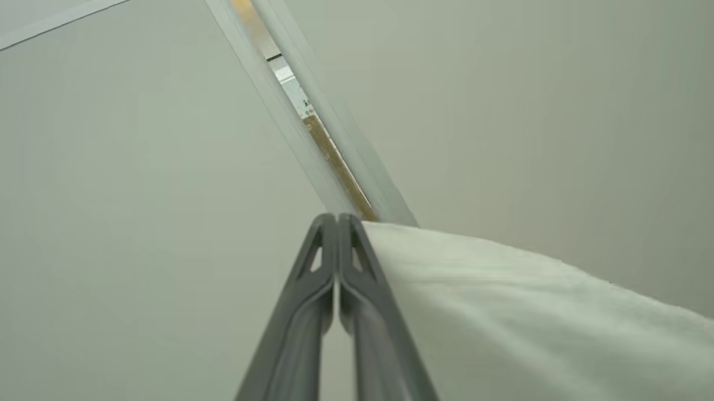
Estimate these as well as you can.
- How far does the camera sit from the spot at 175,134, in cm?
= 44.6
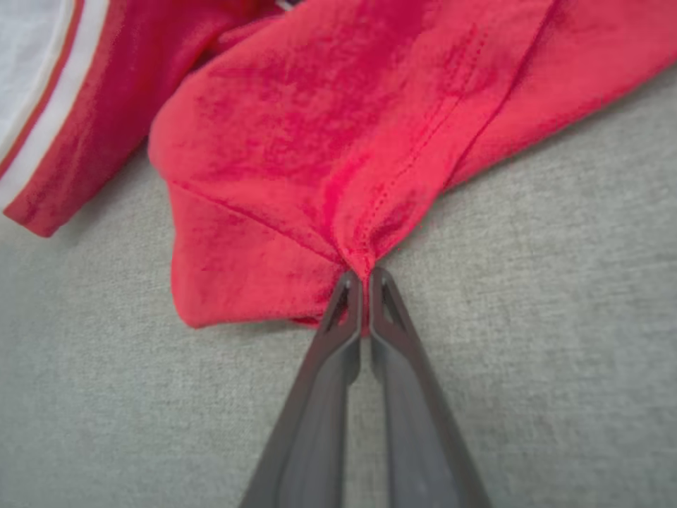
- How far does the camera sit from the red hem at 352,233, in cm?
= 10.6
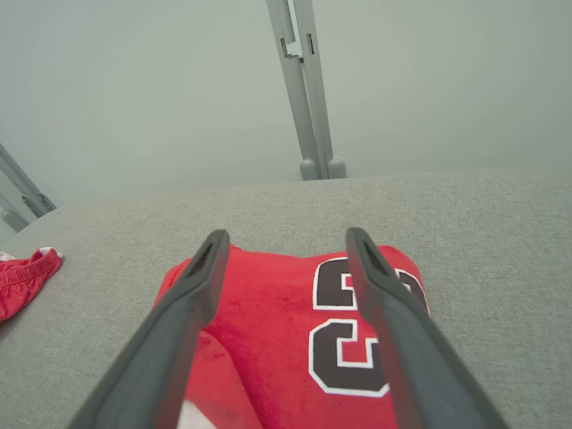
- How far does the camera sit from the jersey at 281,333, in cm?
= 19.1
